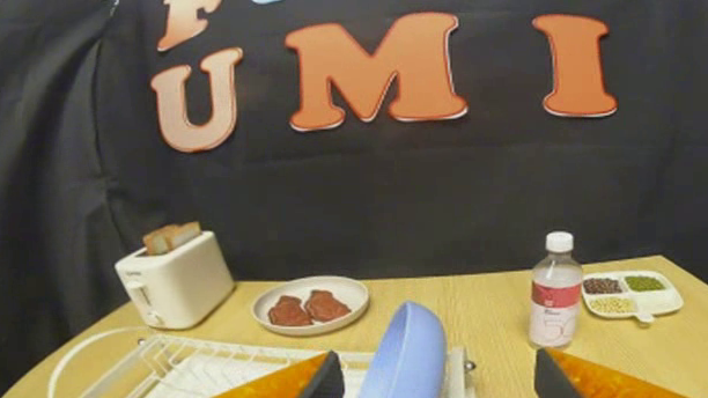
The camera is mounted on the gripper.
Depth estimate for the bottle at column 555, row 290, please. 14 inches
whats closer to the camera the divided snack tray at column 632, row 294 or the toaster at column 175, row 277 the divided snack tray
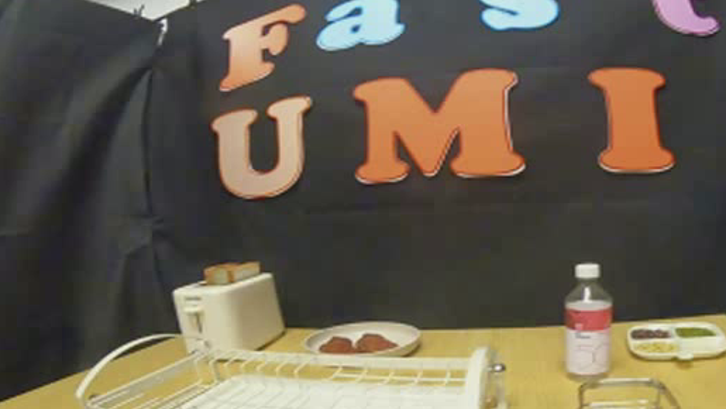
Depth estimate for the spot at pixel column 281, row 9, please. 42 inches
whats closer to the camera the spot at pixel column 705, row 176 or the spot at pixel column 206, row 389 the spot at pixel column 206, row 389
